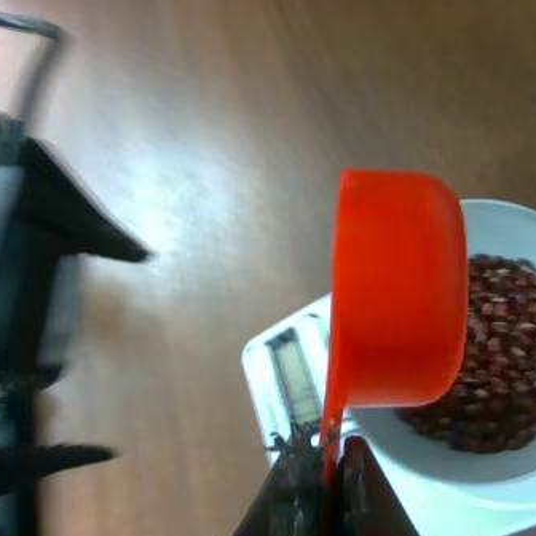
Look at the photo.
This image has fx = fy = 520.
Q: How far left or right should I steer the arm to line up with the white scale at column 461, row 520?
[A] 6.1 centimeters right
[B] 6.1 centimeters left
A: A
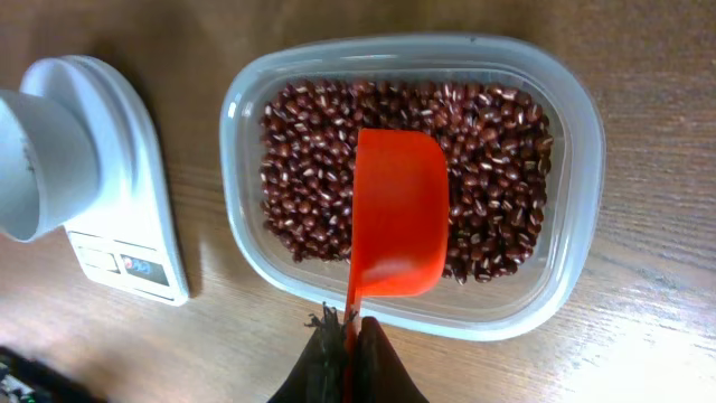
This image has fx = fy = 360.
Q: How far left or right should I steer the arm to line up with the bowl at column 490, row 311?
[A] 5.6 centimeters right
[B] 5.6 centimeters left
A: A
